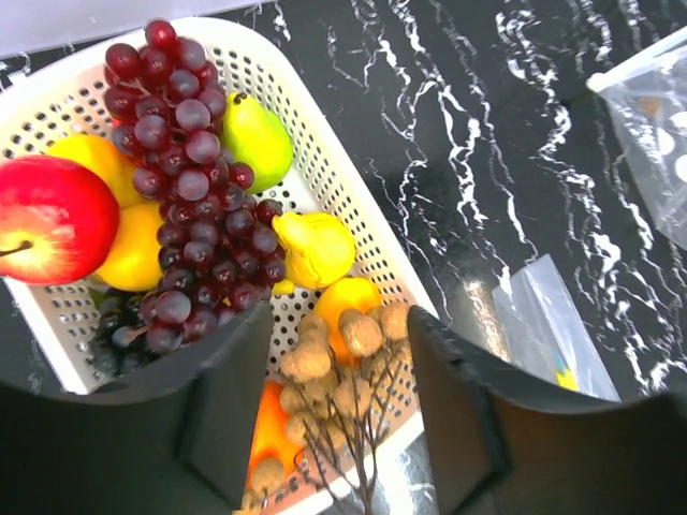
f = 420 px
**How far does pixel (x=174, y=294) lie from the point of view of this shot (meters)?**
0.258 m

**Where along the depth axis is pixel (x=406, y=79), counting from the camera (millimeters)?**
429 mm

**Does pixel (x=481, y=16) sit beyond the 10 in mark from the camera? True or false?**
true

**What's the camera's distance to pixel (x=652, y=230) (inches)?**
18.0 in

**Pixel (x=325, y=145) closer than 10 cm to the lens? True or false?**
false

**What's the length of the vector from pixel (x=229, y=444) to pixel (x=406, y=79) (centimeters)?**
41.3 cm

